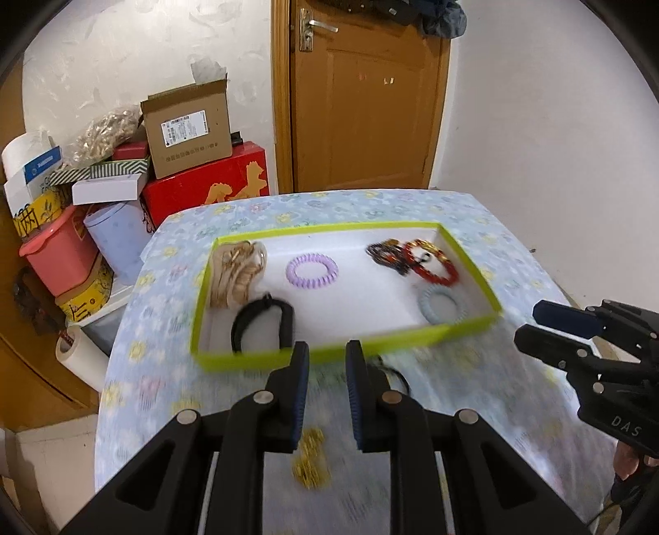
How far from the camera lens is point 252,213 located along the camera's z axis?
1.203 ft

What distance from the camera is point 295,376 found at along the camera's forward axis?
0.093 metres

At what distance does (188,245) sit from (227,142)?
1.611 feet

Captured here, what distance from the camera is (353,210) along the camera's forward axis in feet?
1.231

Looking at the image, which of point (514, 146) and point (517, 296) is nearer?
point (517, 296)

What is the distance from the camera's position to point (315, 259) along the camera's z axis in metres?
0.286

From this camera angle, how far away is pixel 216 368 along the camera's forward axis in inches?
7.20

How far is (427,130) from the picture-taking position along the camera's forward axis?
1101 millimetres

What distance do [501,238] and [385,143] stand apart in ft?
2.982

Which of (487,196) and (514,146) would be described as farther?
(487,196)

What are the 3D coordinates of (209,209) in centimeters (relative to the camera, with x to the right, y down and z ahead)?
(-19.4, -12.2, 38.0)

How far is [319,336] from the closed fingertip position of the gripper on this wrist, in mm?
90

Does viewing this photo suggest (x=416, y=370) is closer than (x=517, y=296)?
Yes

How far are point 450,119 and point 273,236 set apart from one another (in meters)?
1.430

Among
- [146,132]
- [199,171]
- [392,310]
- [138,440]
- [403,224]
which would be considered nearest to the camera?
[138,440]

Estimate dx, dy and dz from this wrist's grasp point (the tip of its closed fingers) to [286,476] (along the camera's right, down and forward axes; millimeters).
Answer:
(-27, 99, 6)

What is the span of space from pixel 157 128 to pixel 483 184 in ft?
4.821

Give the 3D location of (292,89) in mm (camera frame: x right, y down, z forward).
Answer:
(-119, -685, 704)

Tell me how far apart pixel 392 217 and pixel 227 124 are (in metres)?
0.573

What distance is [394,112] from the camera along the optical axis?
0.940 m

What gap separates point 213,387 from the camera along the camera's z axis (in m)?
0.181

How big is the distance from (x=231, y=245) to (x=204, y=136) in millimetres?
564

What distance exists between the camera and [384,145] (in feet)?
3.434

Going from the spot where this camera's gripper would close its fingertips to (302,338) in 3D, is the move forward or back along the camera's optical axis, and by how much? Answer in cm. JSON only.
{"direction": "forward", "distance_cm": 8.6}

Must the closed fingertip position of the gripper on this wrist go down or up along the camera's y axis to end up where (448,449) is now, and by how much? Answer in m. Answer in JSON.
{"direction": "down", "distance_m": 0.018}

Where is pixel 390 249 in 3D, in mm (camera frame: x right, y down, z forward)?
(76, -40, 293)

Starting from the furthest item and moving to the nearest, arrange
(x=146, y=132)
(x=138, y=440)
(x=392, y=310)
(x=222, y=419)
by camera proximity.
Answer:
1. (x=146, y=132)
2. (x=392, y=310)
3. (x=138, y=440)
4. (x=222, y=419)
